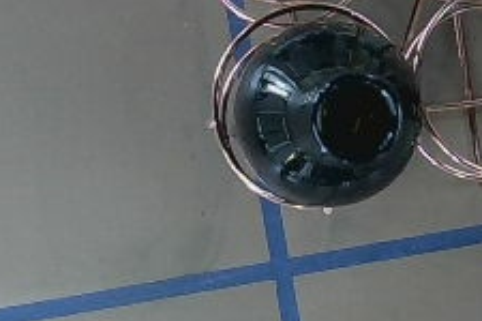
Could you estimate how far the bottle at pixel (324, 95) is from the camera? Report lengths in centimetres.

~27.7 cm.

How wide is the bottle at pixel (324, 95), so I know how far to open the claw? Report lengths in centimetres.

~7.0 cm.

